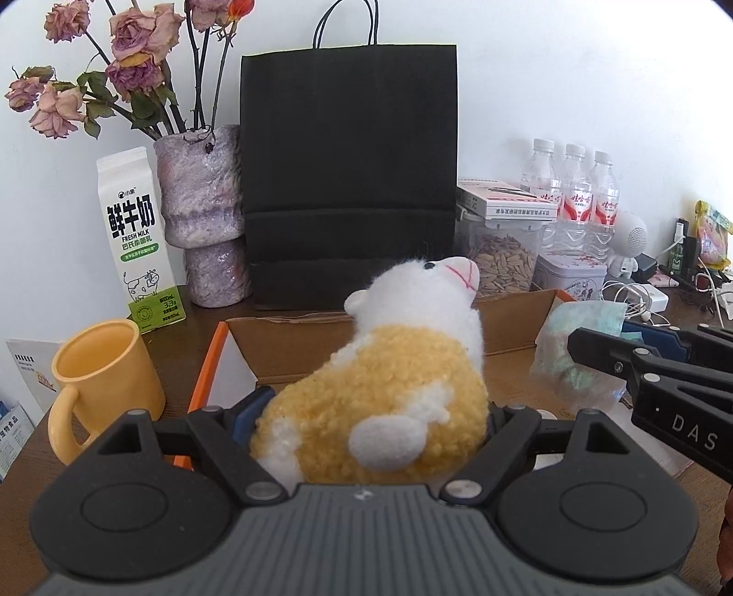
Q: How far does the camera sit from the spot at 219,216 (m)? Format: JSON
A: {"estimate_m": 0.389}
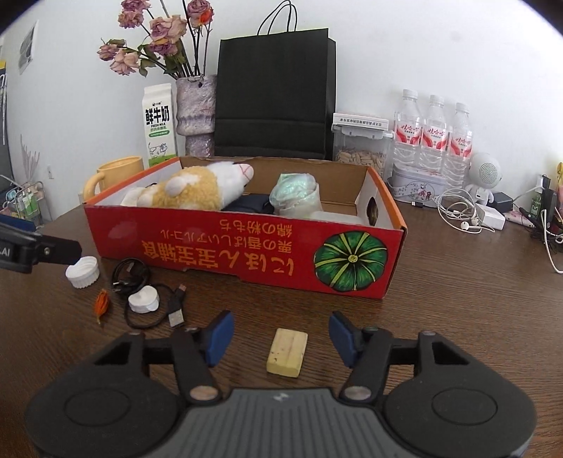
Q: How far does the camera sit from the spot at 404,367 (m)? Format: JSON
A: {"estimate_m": 0.161}
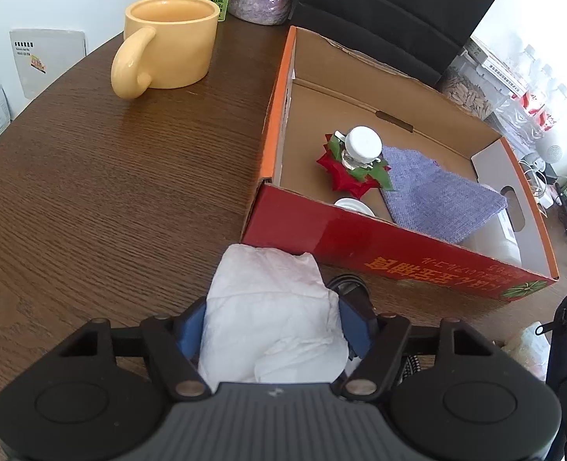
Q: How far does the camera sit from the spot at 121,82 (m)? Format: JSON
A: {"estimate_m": 0.189}
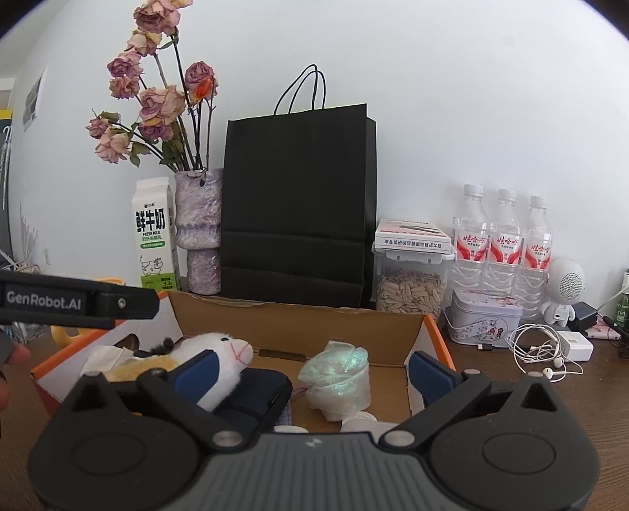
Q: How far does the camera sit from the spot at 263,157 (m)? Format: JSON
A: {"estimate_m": 0.440}
